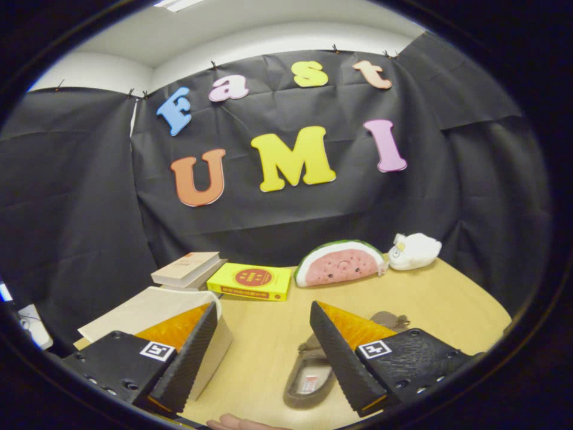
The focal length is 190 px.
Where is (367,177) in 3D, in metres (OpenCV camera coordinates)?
(0.382, -0.203, 0.831)

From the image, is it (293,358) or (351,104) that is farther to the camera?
(351,104)

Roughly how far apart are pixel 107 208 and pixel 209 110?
88.3 centimetres

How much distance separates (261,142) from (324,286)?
0.775 m

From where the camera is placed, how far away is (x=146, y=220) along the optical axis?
0.945m

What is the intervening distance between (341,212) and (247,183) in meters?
0.465

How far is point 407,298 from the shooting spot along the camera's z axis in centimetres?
39.8

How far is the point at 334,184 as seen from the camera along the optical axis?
853 mm

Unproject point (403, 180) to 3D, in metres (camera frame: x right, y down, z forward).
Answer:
(0.589, -0.197, 0.820)

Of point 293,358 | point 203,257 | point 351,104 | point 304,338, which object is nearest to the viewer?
point 293,358

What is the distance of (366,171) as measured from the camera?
829mm

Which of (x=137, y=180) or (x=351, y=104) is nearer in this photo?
(x=351, y=104)

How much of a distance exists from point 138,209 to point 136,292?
1.925ft

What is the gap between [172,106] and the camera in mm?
923

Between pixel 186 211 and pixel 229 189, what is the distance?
0.282 meters

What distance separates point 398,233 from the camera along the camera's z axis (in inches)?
33.44

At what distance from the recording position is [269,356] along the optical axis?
0.283m

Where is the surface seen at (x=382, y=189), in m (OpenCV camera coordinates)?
(0.464, -0.140, 0.833)

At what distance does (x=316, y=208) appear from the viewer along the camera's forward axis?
86.5cm

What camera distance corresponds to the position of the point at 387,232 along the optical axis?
2.804ft

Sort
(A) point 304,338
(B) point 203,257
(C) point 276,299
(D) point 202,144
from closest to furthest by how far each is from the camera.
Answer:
1. (A) point 304,338
2. (C) point 276,299
3. (B) point 203,257
4. (D) point 202,144

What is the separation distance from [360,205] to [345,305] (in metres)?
0.544

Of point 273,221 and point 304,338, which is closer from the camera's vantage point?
point 304,338
